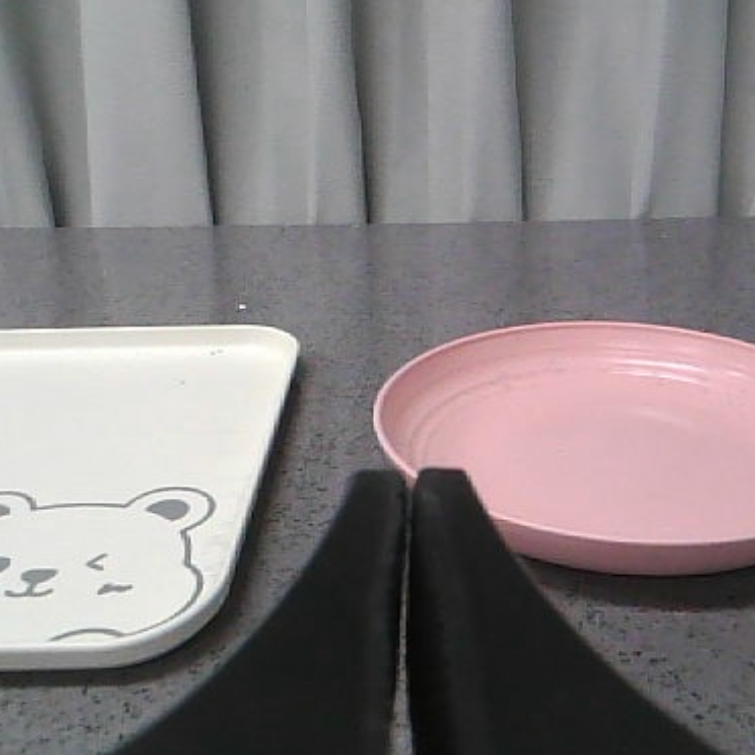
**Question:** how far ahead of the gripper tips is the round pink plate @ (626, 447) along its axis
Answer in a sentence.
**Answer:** Ignoring sideways offset, the round pink plate @ (626, 447) is ahead of the fingertips along the gripper's pointing direction by 26.3 centimetres.

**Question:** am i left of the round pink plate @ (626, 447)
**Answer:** yep

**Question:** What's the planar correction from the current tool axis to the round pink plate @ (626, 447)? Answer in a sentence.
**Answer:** To center the round pink plate @ (626, 447) on the tool axis, the gripper moves 9.3 centimetres right and 13.7 centimetres down.

